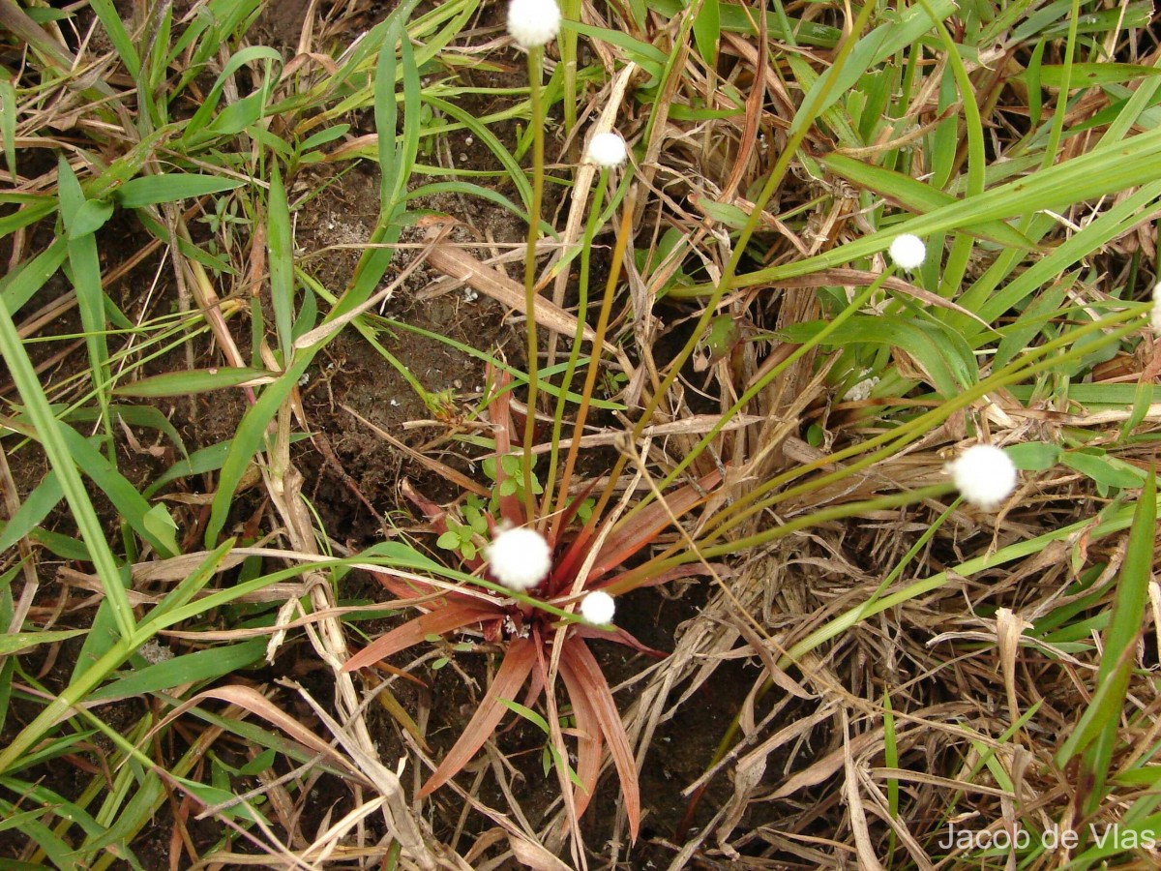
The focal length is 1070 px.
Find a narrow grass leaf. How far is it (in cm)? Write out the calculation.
Pixel: (916, 195)
Opposite edges: (818, 158), (1034, 246)
Apparent span = √((1034 − 818)² + (246 − 158)²) = 233 px
Real span ≈ 5.0 cm
Depth = focal length × real span ÷ apparent span = 1070 × 5.0 ÷ 233 = 23.0 cm
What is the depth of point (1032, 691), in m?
0.258
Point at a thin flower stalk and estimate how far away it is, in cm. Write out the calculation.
Pixel: (530, 277)
Opposite edges: (530, 517), (538, 46)
Apparent span = √((538 − 530)² + (517 − 46)²) = 471 px
Real span ≈ 8.0 cm
Depth = focal length × real span ÷ apparent span = 1070 × 8.0 ÷ 471 = 18.2 cm
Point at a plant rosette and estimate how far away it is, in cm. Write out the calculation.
Pixel: (539, 612)
Opposite edges: (507, 378), (577, 814)
Apparent span = √((577 − 507)² + (814 − 378)²) = 442 px
Real span ≈ 9.8 cm
Depth = focal length × real span ÷ apparent span = 1070 × 9.8 ÷ 442 = 23.7 cm
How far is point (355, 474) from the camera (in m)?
0.257
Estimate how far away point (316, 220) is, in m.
0.264
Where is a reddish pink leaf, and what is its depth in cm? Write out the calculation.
Pixel: (608, 722)
Opposite edges: (575, 637), (635, 838)
Apparent span = √((635 − 575)² + (838 − 637)²) = 210 px
Real span ≈ 4.7 cm
Depth = focal length × real span ÷ apparent span = 1070 × 4.7 ÷ 210 = 23.9 cm
